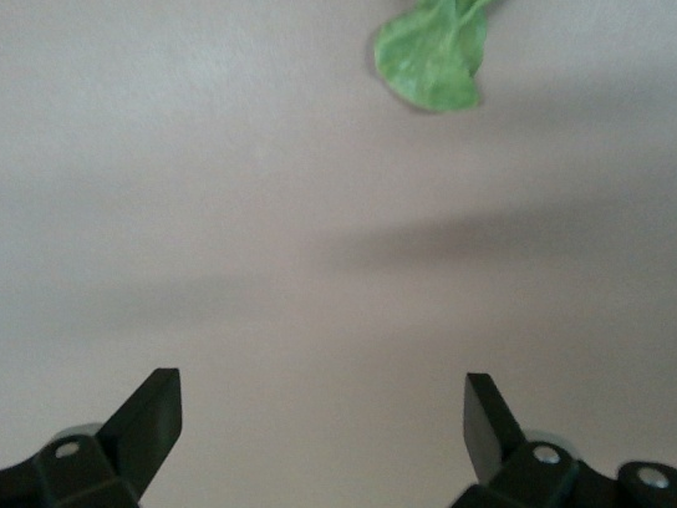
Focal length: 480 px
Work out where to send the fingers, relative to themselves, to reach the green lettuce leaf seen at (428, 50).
right by 5.6 cm / up by 15.1 cm / forward by 14.6 cm
